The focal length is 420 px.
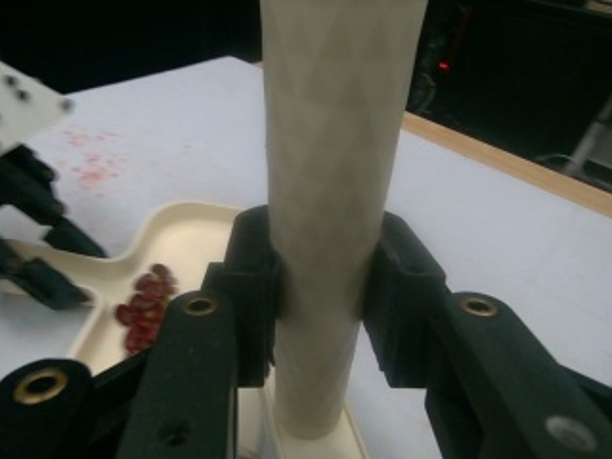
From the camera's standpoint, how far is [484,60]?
1.743m

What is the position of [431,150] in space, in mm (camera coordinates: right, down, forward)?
(141, -90, 479)

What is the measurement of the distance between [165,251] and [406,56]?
26.5 centimetres

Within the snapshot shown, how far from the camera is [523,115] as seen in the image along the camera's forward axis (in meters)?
1.668

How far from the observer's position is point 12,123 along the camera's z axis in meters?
0.172

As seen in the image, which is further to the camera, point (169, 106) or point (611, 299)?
point (169, 106)

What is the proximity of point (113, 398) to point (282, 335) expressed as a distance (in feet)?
0.146

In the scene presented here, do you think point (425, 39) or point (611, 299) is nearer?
point (611, 299)

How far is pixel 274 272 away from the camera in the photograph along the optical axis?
0.280 feet

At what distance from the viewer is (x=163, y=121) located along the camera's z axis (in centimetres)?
45.7

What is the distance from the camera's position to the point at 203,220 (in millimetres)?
322

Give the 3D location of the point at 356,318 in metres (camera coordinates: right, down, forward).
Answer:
(0.012, 0.021, 0.098)

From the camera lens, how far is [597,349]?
0.285m

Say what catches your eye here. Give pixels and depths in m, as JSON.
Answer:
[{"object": "pan", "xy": [184, 230], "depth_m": 0.316}]

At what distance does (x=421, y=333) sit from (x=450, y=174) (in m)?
0.390

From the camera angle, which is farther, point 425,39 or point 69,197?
point 425,39

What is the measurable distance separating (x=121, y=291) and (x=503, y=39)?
1813 mm

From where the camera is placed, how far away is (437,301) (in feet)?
0.254
